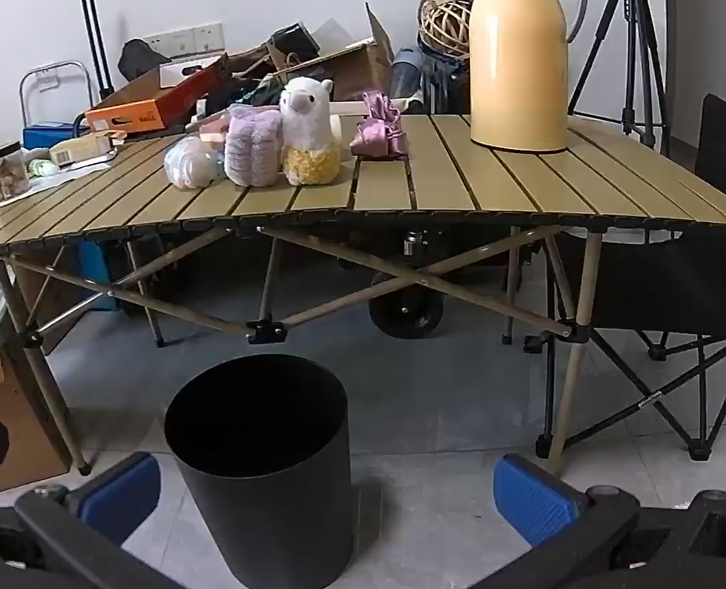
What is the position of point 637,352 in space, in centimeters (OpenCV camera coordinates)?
(64.5, 12.4, 107.1)

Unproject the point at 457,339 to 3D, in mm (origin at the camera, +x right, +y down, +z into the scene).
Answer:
(216, 101, 1150)

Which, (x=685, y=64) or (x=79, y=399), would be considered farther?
(x=685, y=64)

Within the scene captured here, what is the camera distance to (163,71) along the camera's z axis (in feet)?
4.155

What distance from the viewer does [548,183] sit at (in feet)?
1.758

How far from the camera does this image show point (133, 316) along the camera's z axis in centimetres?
132.5

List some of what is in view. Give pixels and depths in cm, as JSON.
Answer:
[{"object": "table", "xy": [466, 185], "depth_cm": 53.4}]

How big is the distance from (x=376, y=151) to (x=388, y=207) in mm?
170

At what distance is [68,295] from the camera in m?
1.265

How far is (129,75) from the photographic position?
1.334m

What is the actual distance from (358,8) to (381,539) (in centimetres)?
136.7

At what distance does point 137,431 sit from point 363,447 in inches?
17.89

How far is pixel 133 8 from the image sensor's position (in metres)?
1.316

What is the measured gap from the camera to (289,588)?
60.2 cm

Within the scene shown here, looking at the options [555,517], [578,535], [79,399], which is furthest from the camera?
[79,399]

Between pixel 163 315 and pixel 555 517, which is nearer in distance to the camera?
pixel 555 517

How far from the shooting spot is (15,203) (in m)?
0.693

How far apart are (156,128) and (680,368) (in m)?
1.288
